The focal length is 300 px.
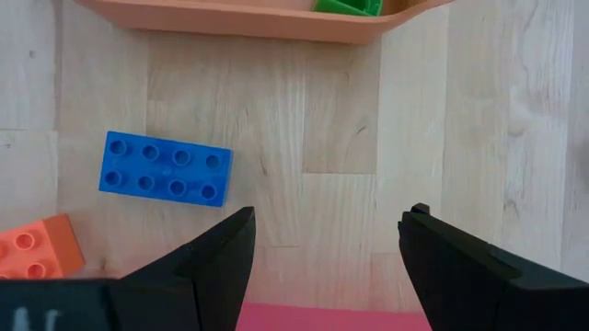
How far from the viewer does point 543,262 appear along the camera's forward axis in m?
0.205

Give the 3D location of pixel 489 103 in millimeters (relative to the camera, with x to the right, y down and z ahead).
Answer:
(130, -42, 199)

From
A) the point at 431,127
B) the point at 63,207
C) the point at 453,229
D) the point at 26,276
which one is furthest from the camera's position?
the point at 431,127

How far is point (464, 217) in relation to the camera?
0.197 m

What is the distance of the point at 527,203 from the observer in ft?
0.666

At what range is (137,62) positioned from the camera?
170 mm

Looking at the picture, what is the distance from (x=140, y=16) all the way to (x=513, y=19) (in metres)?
0.231

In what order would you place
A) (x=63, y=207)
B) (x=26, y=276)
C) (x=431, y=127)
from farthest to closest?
(x=431, y=127) > (x=63, y=207) > (x=26, y=276)

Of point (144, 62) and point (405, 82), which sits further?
point (405, 82)

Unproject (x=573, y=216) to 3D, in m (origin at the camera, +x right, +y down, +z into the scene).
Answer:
(0.196, 0.035, 0.207)

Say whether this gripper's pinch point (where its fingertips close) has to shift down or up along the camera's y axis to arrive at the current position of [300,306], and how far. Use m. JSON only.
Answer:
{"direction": "down", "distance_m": 0.068}

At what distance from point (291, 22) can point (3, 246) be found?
0.177 meters

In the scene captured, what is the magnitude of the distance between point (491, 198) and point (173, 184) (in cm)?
20.1

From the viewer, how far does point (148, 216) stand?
172 millimetres

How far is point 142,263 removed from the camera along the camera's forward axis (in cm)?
17.2

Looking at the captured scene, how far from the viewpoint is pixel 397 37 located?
0.623ft

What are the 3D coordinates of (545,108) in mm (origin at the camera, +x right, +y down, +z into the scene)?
(173, -40, 204)

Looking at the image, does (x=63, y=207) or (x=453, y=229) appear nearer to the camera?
(x=453, y=229)

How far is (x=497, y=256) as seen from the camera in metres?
0.067

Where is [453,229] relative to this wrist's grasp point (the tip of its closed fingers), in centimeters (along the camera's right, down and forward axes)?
(3.5, 0.0, -2.4)

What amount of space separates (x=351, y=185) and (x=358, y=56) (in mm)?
81

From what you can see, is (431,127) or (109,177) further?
(431,127)

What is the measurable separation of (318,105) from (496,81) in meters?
0.124

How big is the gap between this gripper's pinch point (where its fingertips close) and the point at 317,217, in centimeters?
7.6

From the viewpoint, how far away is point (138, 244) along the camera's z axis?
17.1 cm

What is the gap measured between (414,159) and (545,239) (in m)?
0.112

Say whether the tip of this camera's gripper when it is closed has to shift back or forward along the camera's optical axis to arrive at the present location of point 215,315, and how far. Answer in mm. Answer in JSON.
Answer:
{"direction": "back", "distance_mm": 40}
